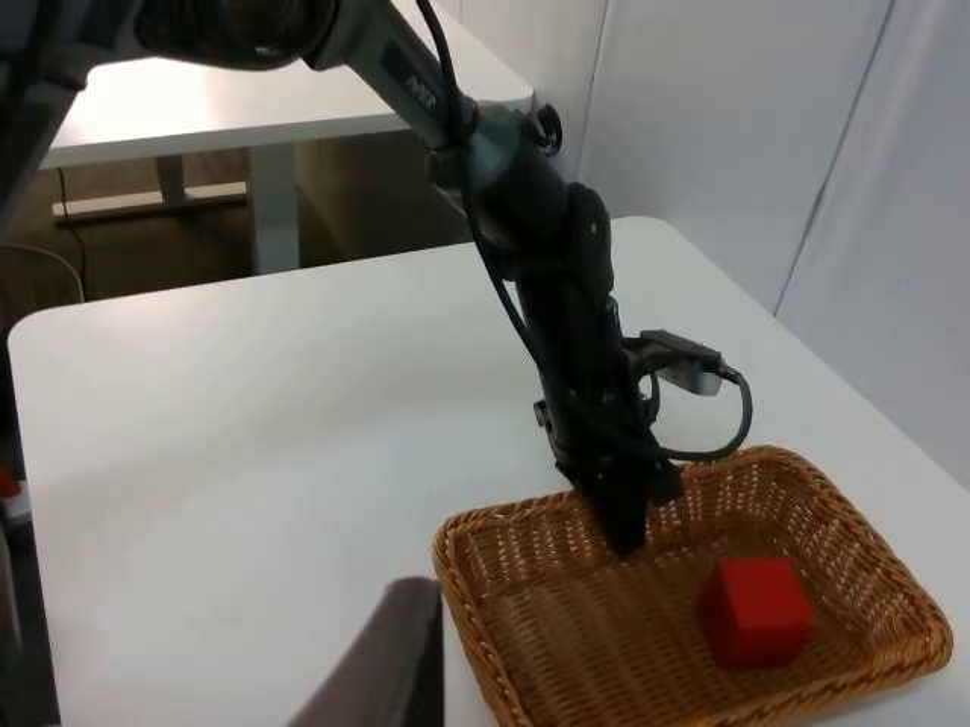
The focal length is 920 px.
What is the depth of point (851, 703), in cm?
60.2
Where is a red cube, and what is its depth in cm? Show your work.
Location: (752, 606)
Edge pixels: (699, 615), (809, 611)
Size in pixels = sqrt((809 - 699)^2 + (615 - 611)^2) = 110 px
Physical size: about 7.2 cm
Distance = focal length * physical size / size in pixels = 920 * 7.2 / 110 = 60.2 cm
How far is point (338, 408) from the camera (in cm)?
76.2
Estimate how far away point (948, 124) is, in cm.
70.8
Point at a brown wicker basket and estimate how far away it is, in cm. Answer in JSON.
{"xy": [581, 635], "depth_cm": 60.4}
